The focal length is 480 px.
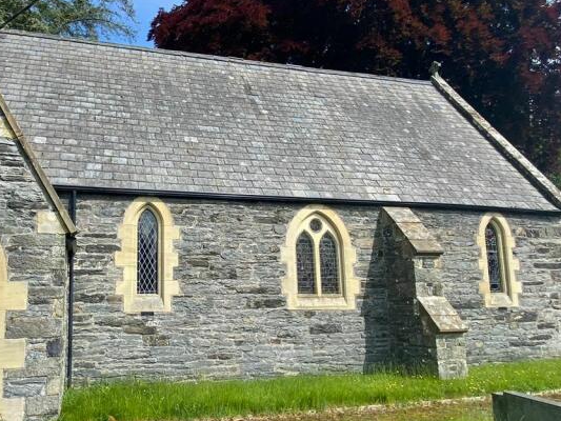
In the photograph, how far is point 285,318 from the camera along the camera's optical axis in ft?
35.3

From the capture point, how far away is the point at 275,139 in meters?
12.7

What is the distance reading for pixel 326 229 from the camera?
11778 millimetres

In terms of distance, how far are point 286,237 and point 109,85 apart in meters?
6.03

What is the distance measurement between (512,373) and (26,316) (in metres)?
10.2

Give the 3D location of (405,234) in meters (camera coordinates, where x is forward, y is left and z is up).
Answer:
(11.53, -2.71, -0.58)

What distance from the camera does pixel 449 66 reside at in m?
24.3

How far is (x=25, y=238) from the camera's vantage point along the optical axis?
6748mm

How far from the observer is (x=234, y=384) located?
906 centimetres

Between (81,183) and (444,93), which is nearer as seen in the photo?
(81,183)

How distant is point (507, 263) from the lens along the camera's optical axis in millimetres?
13772

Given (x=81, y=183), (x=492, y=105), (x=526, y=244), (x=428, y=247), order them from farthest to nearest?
1. (x=492, y=105)
2. (x=526, y=244)
3. (x=428, y=247)
4. (x=81, y=183)

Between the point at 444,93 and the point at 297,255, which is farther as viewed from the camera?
the point at 444,93

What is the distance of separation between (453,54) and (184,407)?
21118mm

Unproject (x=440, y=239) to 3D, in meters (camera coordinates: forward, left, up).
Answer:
(12.90, -3.86, -0.78)

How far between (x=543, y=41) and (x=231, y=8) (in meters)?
13.4

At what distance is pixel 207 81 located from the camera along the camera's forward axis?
45.9ft

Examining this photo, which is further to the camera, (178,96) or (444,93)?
(444,93)

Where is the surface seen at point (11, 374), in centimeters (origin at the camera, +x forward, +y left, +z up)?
(631, 398, -242)

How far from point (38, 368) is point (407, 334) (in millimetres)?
8038

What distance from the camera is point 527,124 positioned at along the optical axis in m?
24.6

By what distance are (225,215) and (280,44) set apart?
607 inches

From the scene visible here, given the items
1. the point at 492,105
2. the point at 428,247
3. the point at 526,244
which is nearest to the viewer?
the point at 428,247
